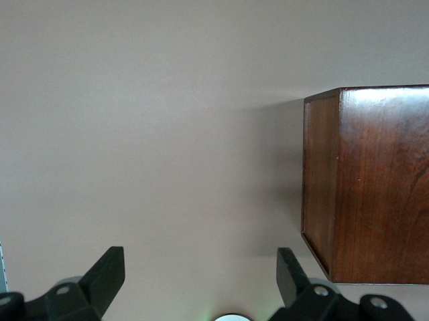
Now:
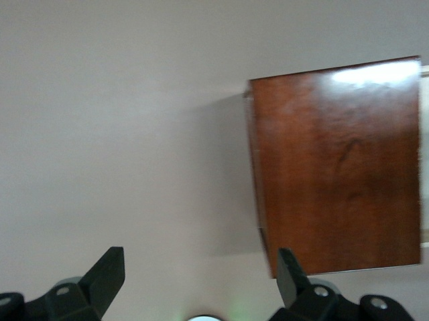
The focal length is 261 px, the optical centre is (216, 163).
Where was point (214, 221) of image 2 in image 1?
[257, 221]
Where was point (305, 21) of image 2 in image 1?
[374, 34]
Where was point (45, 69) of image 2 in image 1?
[108, 53]
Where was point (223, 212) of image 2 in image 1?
[268, 214]
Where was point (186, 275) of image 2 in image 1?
[222, 273]
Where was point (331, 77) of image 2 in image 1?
[422, 93]
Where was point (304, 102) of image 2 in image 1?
[391, 115]
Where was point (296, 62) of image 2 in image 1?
[360, 74]
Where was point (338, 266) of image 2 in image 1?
[400, 279]
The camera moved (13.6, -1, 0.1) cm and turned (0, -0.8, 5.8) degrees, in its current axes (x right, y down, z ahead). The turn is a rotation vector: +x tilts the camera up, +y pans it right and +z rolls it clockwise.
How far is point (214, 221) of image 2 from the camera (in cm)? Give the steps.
In image 1: (257, 221)
Lens distortion: small
With the camera's turn undone = (257, 221) rotated by (0, 0.8, -5.8) degrees = (266, 217)
Shift in x = 266 - 214 = 52 px
Pixels from centre = 266 - 216 = 50 px
Depth = (focal length * move right - pixels from centre * move ahead) / shift = (261 * 13.6 - 50 * 0.1) / 52 = (3549.6 - 5) / 52 = 3544.6 / 52 = 68.2 cm
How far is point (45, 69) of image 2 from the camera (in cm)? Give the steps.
In image 1: (108, 53)
Lens distortion: small
With the camera's turn undone = (108, 53) rotated by (0, 0.8, -5.8) degrees = (102, 65)
Shift in x = 102 - 45 = 57 px
Pixels from centre = 102 - 216 = -114 px
Depth = (focal length * move right - pixels from centre * move ahead) / shift = (261 * 13.6 - (-114) * 0.1) / 57 = (3549.6 - (-11.4)) / 57 = 3561 / 57 = 62.5 cm
